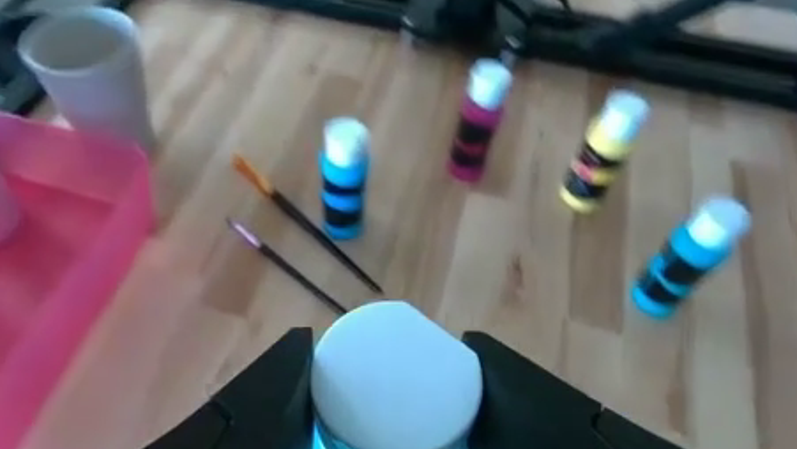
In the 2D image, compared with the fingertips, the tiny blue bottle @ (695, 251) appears higher.
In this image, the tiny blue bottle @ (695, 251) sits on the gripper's right.
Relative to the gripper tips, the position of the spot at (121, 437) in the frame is lower.
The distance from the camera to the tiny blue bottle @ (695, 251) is 37 centimeters.
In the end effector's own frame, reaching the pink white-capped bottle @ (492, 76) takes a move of 11 centimeters right, 4 centimeters up and 36 centimeters forward.
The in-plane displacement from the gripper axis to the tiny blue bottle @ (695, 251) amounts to 22 centimeters right and 6 centimeters down.
